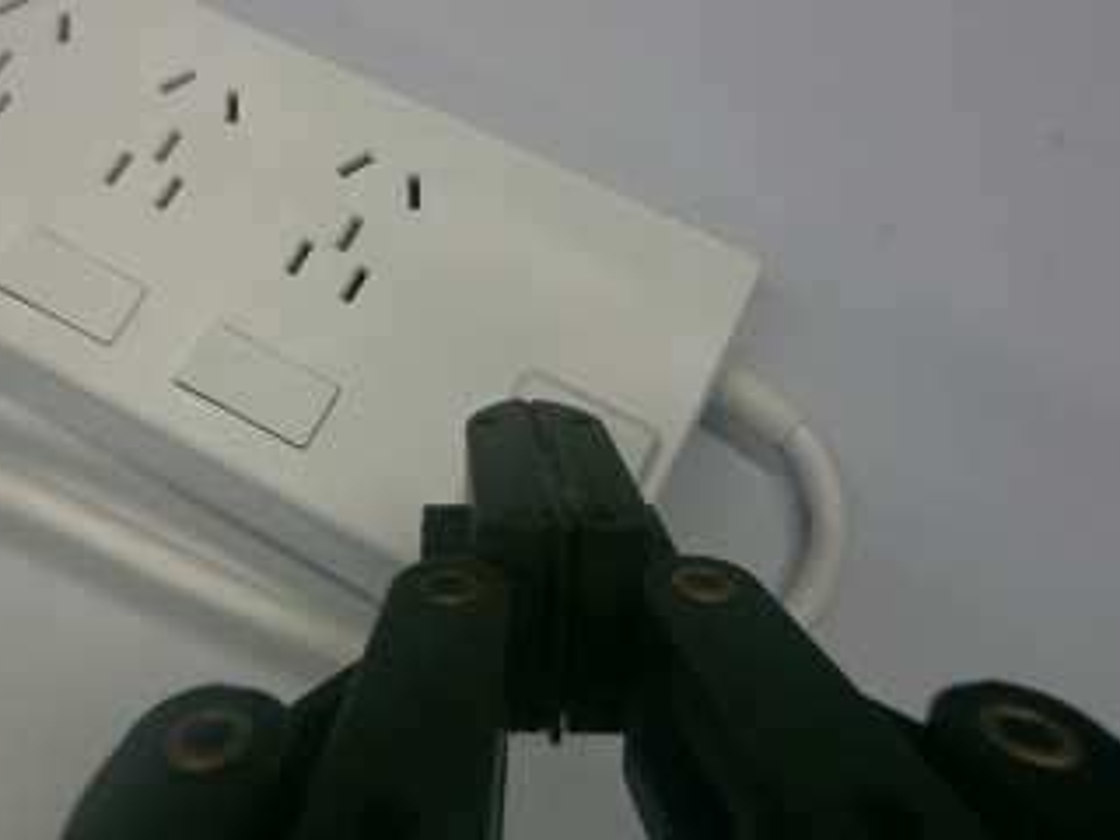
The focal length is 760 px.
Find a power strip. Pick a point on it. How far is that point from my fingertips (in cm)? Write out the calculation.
Where the fingertips would meet: at (520, 463), depth: about 11.2 cm
Power strip: at (288, 264), depth: about 15.0 cm
Forward = object depth - fingertip depth = 15.0 - 11.2 = 3.8 cm
Right of the fingertips: about -4.3 cm
Down from the fingertips: about -3.7 cm
Straight-line distance = sqrt(forward^2 + right^2 + down^2) = sqrt(3.8^2 + (-4.3)^2 + (-3.7)^2) = 6.8 cm
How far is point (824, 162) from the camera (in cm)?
18.0
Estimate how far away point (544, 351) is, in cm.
14.5
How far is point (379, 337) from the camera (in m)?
0.146
